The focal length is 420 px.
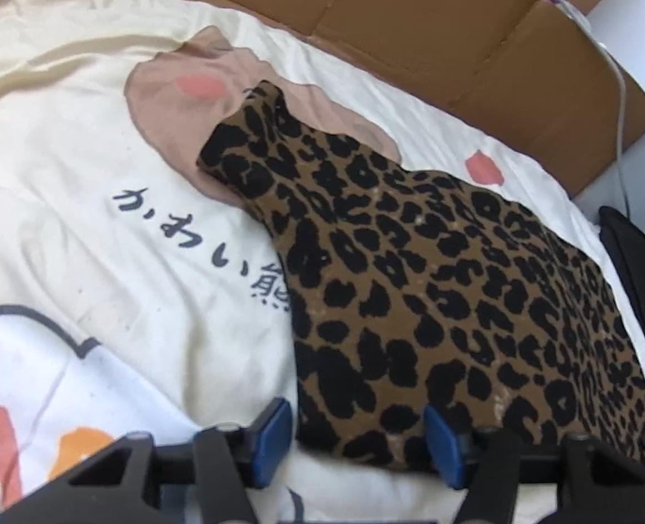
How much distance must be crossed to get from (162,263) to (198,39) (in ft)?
0.741

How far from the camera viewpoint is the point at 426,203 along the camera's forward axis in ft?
0.800

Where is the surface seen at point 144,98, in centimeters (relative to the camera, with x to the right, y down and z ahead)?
(-11.1, -10.4, 22.4)

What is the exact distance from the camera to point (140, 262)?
0.526 ft

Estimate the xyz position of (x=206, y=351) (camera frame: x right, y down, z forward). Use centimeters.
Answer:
(-4.5, 3.3, 15.1)

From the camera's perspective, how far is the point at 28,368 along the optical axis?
0.366 feet

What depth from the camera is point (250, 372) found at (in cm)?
15.3

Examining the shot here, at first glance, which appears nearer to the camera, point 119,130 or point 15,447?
point 15,447

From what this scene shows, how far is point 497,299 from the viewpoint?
8.26 inches

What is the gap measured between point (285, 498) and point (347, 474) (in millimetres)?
29

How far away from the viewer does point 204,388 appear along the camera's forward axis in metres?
0.140

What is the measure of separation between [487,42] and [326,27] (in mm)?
207

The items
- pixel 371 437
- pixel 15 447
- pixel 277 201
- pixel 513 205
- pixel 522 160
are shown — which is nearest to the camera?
pixel 15 447

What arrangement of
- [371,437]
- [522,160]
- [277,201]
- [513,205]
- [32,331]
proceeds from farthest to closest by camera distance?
[522,160] > [513,205] > [277,201] > [371,437] > [32,331]

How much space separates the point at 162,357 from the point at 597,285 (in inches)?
13.49

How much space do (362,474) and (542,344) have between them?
12.8 cm

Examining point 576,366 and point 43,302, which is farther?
point 576,366

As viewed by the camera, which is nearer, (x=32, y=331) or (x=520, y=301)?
(x=32, y=331)

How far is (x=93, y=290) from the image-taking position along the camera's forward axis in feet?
0.464

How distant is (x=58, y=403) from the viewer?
0.110 metres

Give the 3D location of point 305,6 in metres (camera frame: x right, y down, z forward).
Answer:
(-0.029, -0.338, 0.467)

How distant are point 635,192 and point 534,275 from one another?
0.463 meters

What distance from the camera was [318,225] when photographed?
19.0cm
